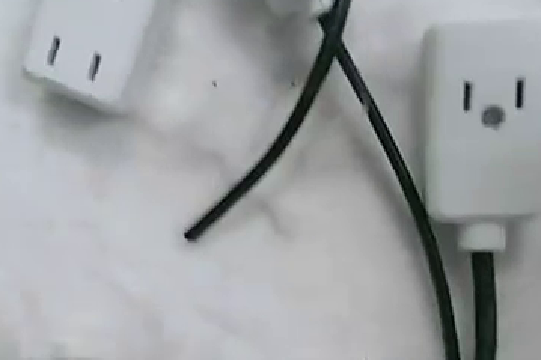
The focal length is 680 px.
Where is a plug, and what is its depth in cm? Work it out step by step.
Pixel: (492, 100)
Edge pixels: (490, 21), (492, 250)
Apparent span = sqrt((492 - 490)**2 + (250 - 21)**2) = 229 px
Physical span ~ 5.5 cm
Distance = focal length * physical span / apparent span = 680 * 5.5 / 229 = 16.3 cm
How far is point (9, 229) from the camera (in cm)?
20.8
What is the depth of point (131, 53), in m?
0.176
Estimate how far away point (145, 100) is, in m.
0.197
